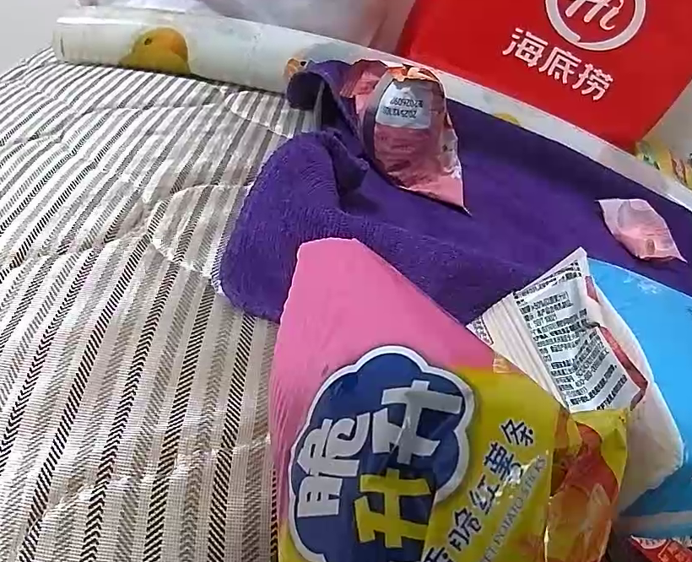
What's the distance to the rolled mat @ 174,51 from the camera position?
About 0.315 meters
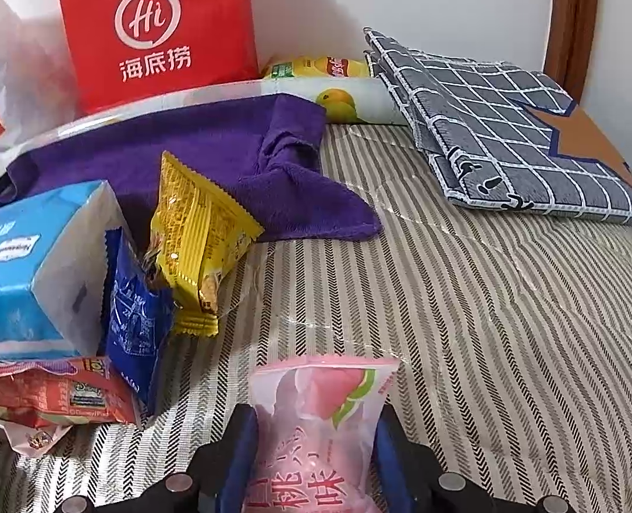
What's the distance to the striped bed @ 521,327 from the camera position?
About 0.155 meters
